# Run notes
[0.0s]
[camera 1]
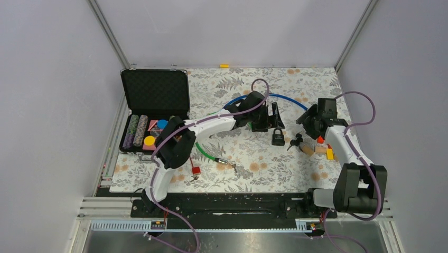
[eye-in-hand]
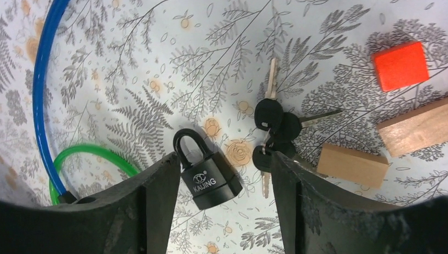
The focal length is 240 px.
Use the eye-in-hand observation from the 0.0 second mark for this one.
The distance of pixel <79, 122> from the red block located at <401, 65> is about 15.2 inches.
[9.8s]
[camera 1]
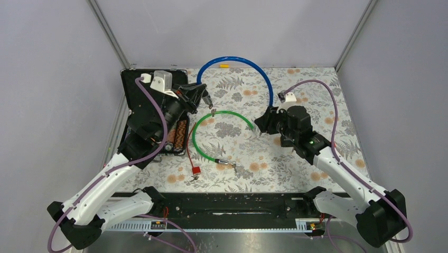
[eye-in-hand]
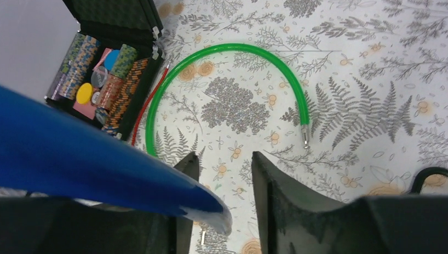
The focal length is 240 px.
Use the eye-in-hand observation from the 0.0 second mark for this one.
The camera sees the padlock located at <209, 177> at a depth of 9.6 inches.
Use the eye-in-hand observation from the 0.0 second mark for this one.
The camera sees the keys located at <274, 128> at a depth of 8.2 inches.
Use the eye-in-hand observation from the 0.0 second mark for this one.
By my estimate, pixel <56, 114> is 14.5 inches from the camera.
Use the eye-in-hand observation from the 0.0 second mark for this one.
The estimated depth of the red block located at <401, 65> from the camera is 5.8 inches.
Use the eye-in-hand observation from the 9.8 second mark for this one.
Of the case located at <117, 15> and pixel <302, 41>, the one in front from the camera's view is pixel <302, 41>.
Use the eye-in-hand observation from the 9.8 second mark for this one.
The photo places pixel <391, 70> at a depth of 11.7 inches.
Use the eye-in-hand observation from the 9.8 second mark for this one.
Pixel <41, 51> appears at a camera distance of 25.1 inches.
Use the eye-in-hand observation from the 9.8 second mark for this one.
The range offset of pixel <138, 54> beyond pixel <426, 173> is 9.0 inches.
